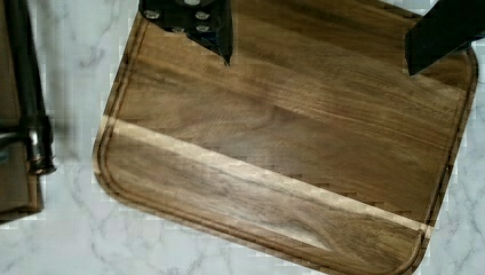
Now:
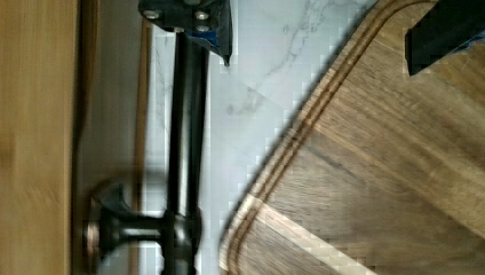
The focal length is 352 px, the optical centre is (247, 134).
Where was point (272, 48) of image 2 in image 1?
[101, 15]
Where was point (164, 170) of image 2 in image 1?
hidden
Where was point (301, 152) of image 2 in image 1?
[134, 78]
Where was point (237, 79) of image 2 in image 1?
[82, 42]
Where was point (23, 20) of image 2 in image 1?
out of view
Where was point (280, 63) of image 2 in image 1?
[109, 24]
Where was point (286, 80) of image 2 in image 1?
[116, 34]
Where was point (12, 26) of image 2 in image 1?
out of view
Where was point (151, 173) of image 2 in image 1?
hidden
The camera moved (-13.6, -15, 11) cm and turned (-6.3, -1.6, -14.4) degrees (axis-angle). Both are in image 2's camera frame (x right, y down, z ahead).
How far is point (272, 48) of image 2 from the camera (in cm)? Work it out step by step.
Same point in image 1: (101, 15)
Lens distortion: small
With the camera's turn undone = (101, 15) rotated by (6.3, 1.6, 14.4) degrees = (146, -62)
Parallax in x = 146 − 272 = -126 px
Pixels from centre = 146 − 247 = -101 px
Depth = (focal length × move right − pixels from centre × move ahead) ÷ parallax = (352 × (-13.6) − (-101) × 11) ÷ (-126) = (-4787.2 − (-1111)) ÷ (-126) = -3676.2 ÷ (-126) = 29.2 cm
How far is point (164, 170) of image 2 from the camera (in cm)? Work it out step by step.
Same point in image 1: hidden, so can't triangulate
Estimated depth ≈ 29.7 cm
